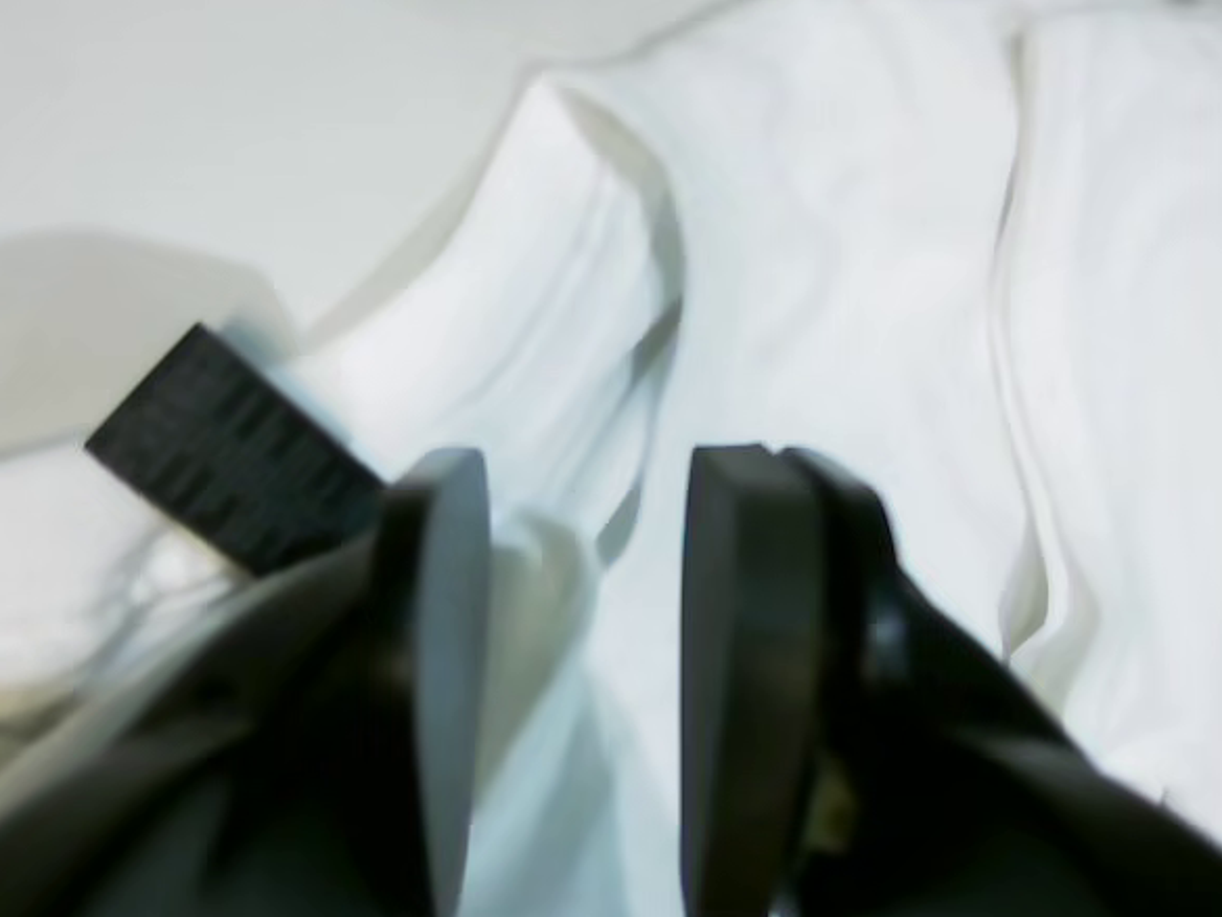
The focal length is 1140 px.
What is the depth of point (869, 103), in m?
0.20
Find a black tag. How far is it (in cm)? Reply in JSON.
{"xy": [214, 444], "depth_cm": 14.3}
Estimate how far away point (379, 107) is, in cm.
15.9
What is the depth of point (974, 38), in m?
0.22
